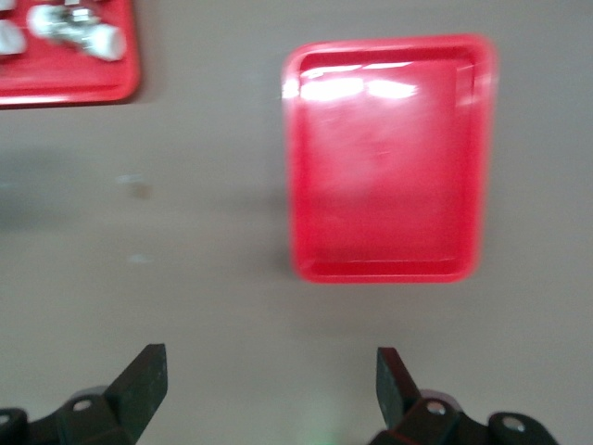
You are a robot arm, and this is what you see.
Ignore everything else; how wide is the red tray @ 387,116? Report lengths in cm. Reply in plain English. Measured across, the red tray @ 387,116 comes to 26.7 centimeters.
